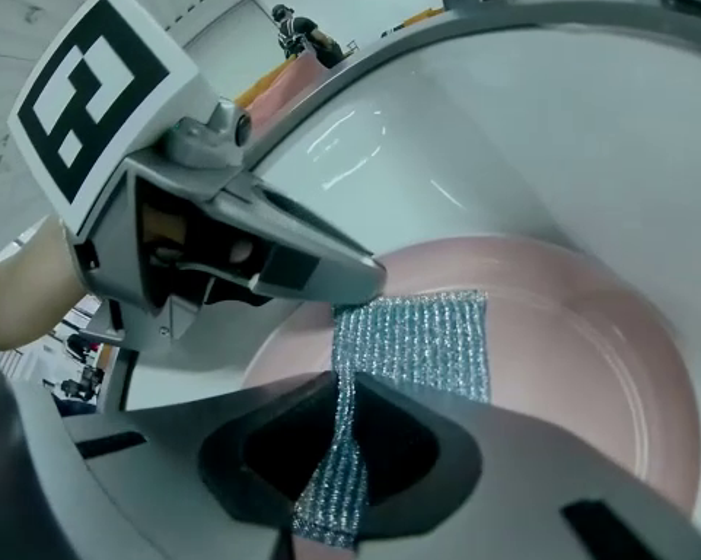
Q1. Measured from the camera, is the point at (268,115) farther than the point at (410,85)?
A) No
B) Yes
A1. B)

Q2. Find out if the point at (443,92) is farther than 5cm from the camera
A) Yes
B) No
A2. A)

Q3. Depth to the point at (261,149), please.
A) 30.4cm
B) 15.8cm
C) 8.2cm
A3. B)

